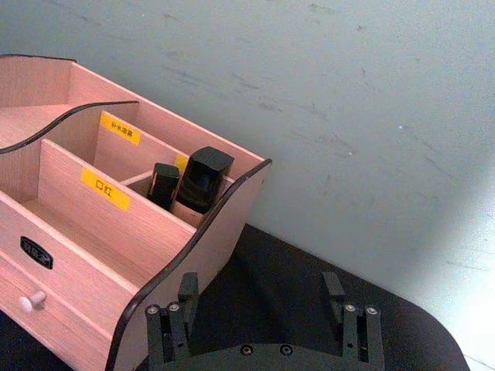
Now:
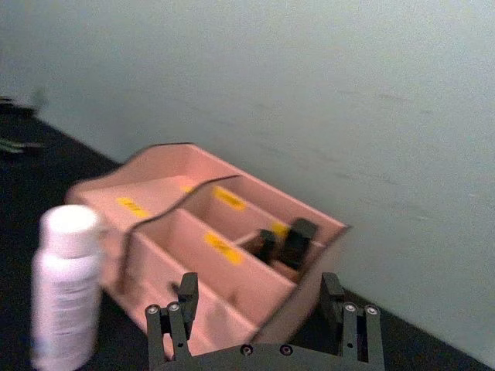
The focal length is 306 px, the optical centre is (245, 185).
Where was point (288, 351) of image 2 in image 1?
on the gripper
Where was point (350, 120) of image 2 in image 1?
[275, 37]
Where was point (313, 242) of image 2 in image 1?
[224, 177]
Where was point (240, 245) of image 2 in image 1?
[131, 185]
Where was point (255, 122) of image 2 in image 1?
[161, 37]
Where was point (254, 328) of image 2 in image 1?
[136, 289]
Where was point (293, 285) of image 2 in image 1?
[196, 231]
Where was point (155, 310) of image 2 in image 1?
on the gripper
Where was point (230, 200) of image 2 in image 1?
[122, 130]
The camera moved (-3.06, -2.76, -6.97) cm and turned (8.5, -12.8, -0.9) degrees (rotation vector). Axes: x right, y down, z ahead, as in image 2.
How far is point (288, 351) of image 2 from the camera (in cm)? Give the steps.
In image 1: it moves with the camera, so can't triangulate
Estimated depth: about 10.4 cm
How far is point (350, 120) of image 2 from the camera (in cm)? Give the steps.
In image 1: (275, 37)
Lens distortion: small
Corrected for the turn = (275, 37) rotated by (-8.5, 12.8, 0.9) degrees = (345, 85)
Shift in y = 85 - 120 = -35 px
Pixels from centre = 85 - 185 = -100 px
Depth = (focal length * move down - pixels from centre * move ahead) / shift = (306 * (-2.76) - (-100) * (-6.97)) / (-35) = (-844.56 - 697) / (-35) = -1541.56 / (-35) = 44.0 cm
